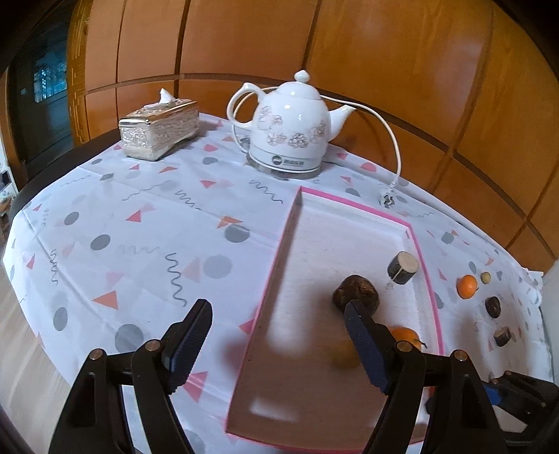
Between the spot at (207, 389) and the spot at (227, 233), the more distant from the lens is the spot at (227, 233).
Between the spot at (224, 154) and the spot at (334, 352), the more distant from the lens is the spot at (224, 154).
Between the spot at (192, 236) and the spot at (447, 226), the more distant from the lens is the spot at (447, 226).
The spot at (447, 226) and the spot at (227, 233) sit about 48.4 centimeters from each other.
